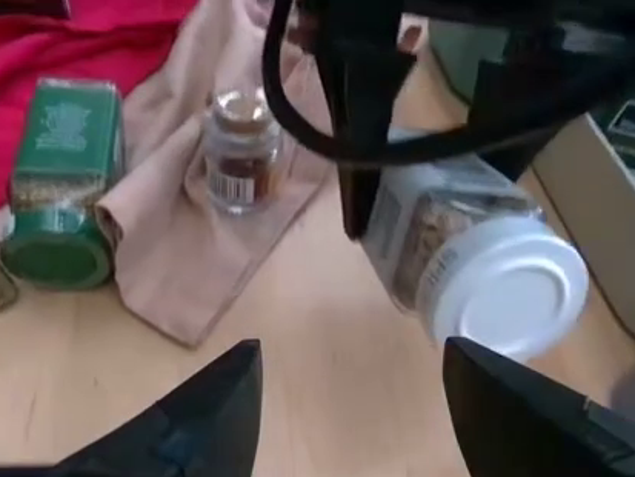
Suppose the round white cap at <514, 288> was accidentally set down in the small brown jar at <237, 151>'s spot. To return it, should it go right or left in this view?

Right.

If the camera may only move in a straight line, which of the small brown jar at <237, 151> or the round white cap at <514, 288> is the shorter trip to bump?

The round white cap.

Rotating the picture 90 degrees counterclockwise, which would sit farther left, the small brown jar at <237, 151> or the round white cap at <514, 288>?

The small brown jar.

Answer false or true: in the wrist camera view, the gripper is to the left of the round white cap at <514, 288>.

True.

